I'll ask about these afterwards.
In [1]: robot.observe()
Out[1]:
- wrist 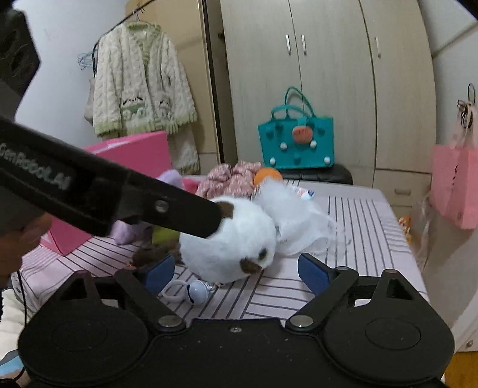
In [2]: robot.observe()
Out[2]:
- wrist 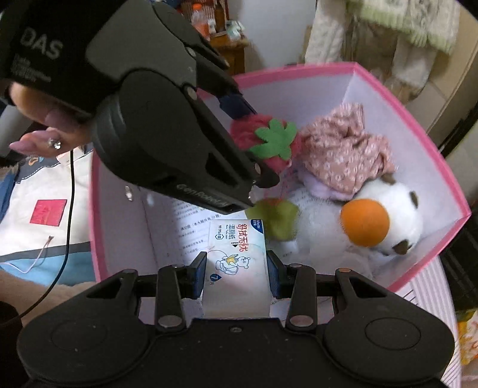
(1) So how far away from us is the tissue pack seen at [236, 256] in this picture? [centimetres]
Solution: About 13.7 centimetres from the camera.
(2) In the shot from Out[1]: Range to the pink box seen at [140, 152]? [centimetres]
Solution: Somewhere near 37.1 centimetres.
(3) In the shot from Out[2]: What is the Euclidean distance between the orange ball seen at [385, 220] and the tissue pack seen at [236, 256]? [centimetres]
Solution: Roughly 12.7 centimetres in a straight line.
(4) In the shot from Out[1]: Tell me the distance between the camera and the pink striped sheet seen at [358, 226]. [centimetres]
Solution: Depth: 24.9 centimetres.
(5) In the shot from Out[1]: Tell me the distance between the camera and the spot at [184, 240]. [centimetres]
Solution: Roughly 17.1 centimetres from the viewpoint.
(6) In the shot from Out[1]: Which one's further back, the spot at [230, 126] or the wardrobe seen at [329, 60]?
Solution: Probably the spot at [230, 126].
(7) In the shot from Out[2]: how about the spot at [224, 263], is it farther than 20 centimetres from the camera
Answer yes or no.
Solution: no
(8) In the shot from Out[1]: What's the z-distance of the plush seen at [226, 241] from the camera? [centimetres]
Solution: Depth: 15.8 centimetres.
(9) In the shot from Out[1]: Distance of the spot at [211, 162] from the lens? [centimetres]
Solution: It's about 135.0 centimetres away.
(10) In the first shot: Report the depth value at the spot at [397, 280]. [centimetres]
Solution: Close to 7.1 centimetres.
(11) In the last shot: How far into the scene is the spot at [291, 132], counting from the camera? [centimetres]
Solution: Depth: 16.7 centimetres.
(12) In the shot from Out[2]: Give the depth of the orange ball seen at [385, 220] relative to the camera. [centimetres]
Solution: 15.5 centimetres, roughly.
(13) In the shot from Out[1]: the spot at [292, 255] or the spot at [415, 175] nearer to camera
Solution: The spot at [292, 255], I think.
